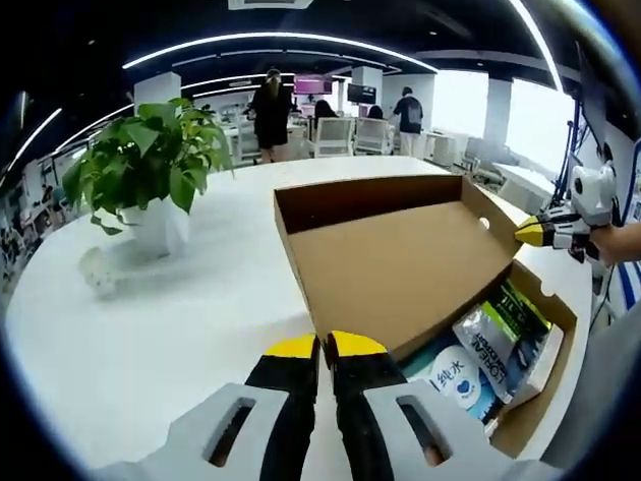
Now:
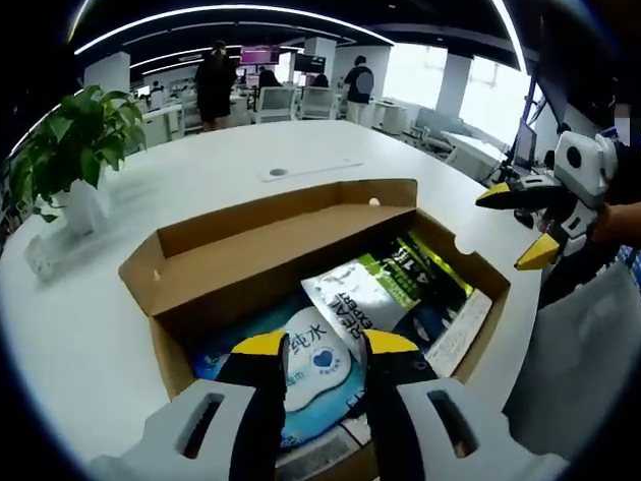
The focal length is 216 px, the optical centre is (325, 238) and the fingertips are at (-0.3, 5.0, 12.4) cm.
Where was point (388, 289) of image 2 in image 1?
[502, 328]
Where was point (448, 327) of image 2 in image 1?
[537, 356]
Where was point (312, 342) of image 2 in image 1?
[455, 374]
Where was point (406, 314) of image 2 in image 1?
[514, 347]
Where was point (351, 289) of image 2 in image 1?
[482, 330]
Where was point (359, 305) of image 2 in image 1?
[489, 342]
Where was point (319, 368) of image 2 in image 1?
[461, 394]
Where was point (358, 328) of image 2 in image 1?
[489, 360]
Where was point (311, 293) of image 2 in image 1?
[459, 335]
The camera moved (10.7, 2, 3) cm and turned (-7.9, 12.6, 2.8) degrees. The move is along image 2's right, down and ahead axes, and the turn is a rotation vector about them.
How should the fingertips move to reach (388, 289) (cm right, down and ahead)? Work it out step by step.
In image 1: (502, 328)
Lens distortion: too large to triangulate
Depth by eye ≈ 19.1 cm
Right of the camera ≈ 5.8 cm
Down from the camera ≈ 4.8 cm
From the fingertips = (right, down, depth) - fingertips = (5.8, 4.8, 19.1) - (-0.3, 5.0, 12.4) = (6.1, -0.2, 6.7) cm
Between the fingers? no
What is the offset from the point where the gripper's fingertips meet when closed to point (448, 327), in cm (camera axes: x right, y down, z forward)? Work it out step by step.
In image 1: (537, 356)
Lens distortion: too large to triangulate
Depth by eye ≈ 16.0 cm
Right of the camera ≈ 11.1 cm
Down from the camera ≈ 8.1 cm
From the fingertips = (right, down, depth) - fingertips = (11.1, 8.1, 16.0) - (-0.3, 5.0, 12.4) = (11.4, 3.1, 3.6) cm
Between the fingers? no
